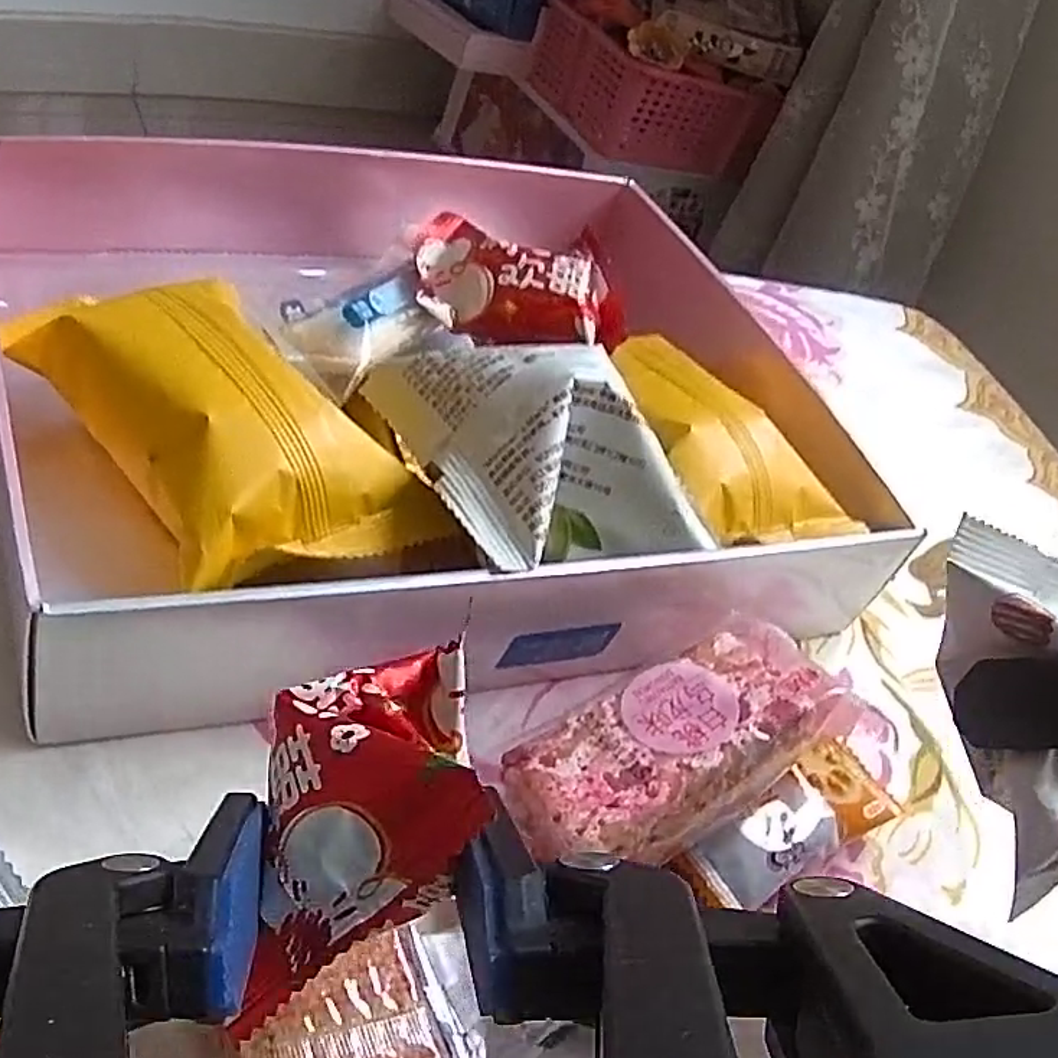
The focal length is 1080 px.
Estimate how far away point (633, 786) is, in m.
0.223
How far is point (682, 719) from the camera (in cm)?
23.4
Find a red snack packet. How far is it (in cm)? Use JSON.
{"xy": [502, 290], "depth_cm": 32.1}
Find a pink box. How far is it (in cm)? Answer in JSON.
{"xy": [118, 655], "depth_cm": 21.0}
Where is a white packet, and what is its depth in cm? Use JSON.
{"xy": [534, 447], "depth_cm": 24.5}
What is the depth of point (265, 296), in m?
0.360
